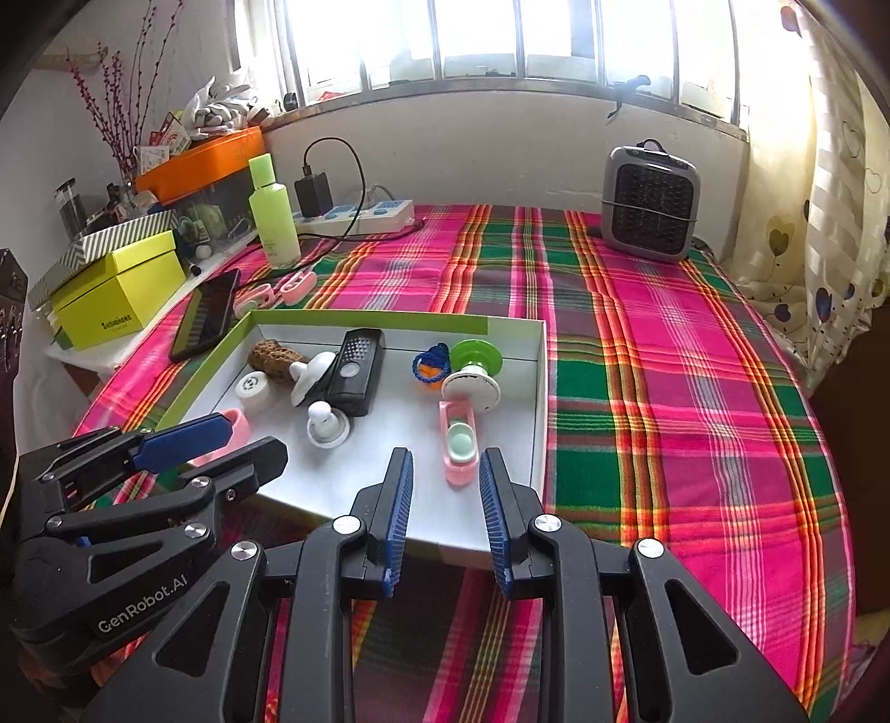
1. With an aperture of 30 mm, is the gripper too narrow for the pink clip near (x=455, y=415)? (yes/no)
no
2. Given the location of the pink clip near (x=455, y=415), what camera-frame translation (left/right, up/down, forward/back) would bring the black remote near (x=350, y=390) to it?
62 mm to the right, then 13 mm down, then 15 mm back
